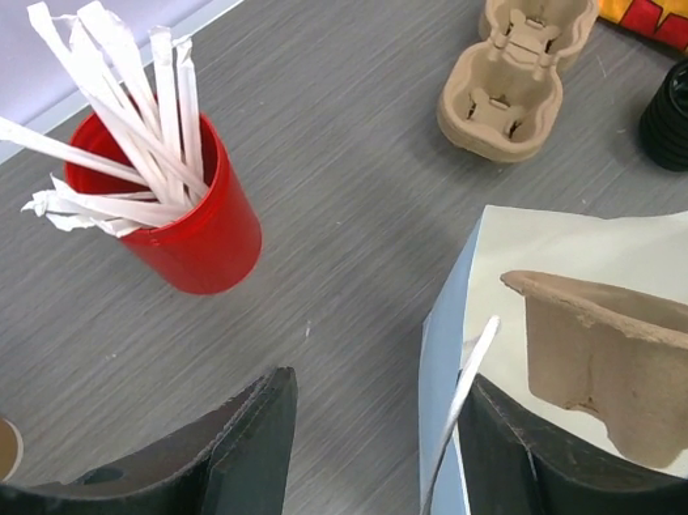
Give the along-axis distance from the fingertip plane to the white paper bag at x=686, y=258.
98mm

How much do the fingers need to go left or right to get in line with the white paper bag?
150mm right

